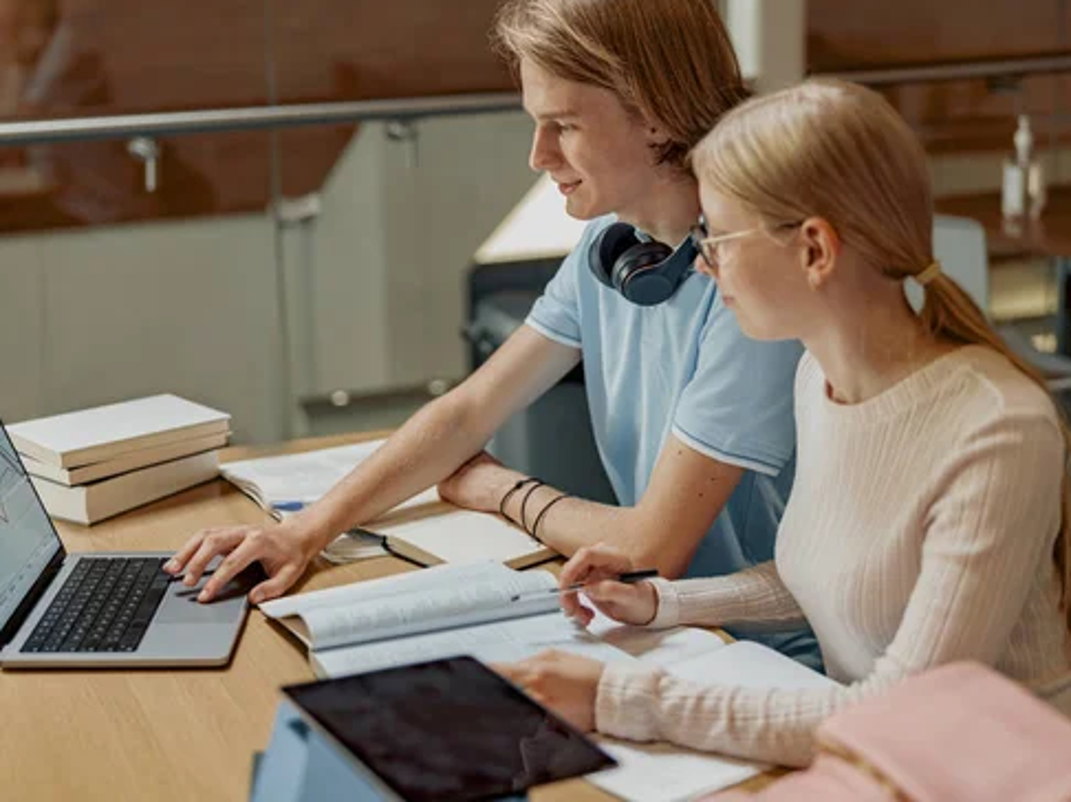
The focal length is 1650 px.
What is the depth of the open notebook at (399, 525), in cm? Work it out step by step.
Endpoints: (220, 466), (549, 555)
Actual size ≈ 39.4 cm
Apparent size = √((549 − 220)² + (555 − 466)²) = 341 px
Depth = focal length × actual size ÷ apparent size = 1650 × 39.4 ÷ 341 = 190.6 cm
